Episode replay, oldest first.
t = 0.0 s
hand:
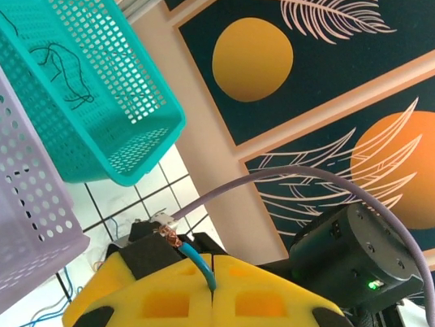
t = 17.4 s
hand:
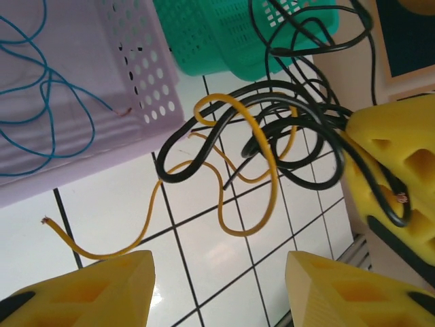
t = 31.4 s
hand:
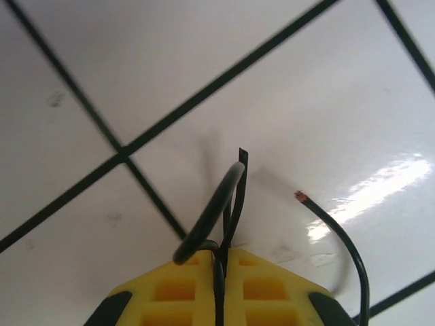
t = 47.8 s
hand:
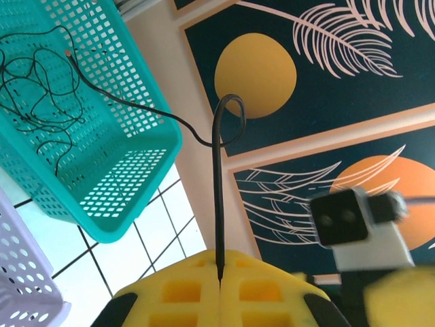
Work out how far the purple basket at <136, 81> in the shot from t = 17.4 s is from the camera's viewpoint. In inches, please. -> 10.2 inches
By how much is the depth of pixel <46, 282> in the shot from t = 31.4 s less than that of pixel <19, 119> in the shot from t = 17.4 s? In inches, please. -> 4.5 inches
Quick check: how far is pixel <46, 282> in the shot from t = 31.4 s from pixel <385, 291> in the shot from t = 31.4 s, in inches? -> 5.0 inches
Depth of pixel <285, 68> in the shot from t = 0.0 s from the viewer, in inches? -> 26.6 inches
